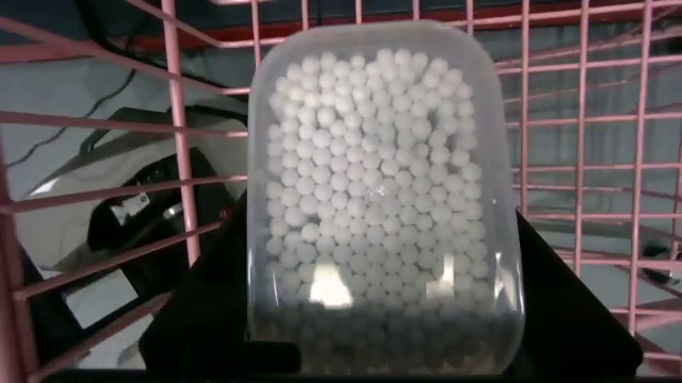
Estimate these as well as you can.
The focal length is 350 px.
depth offset the surface at (246, 71) relative to the surface at (91, 164) - 12.3 centimeters
camera depth of the surface at (94, 26) - 81.0 centimeters
deeper object, the surface at (129, 155) vs the surface at (93, 105) - The surface at (93, 105)
depth at the surface at (34, 88) - 97.9 centimeters
the surface at (37, 165) depth value - 97.8 centimeters
